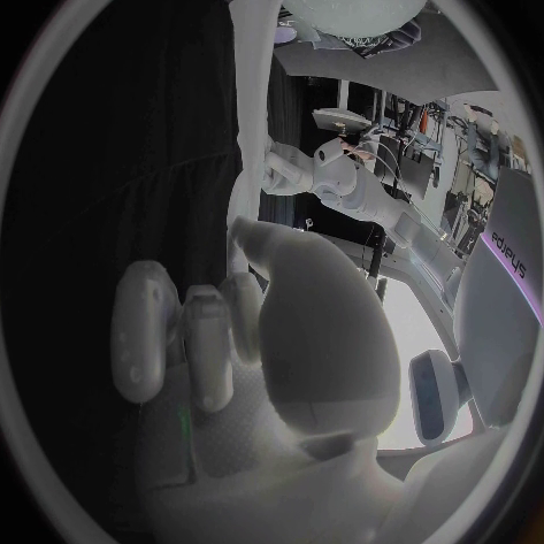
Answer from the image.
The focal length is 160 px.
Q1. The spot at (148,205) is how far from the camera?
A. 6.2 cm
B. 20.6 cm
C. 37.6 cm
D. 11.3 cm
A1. C

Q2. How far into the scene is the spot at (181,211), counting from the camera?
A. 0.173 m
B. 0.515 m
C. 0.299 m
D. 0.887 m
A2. B

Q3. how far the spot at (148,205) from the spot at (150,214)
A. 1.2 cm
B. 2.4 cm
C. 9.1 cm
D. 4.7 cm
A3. B

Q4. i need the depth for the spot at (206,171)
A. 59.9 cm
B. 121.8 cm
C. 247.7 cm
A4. A

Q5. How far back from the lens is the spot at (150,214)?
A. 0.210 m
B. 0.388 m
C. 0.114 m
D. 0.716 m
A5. B

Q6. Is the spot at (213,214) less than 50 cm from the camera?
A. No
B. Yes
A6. A

